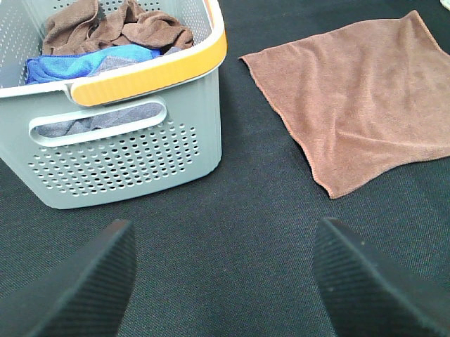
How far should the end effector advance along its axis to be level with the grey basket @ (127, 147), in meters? 0.230 m.
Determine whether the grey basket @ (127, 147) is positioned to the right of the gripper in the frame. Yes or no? No.
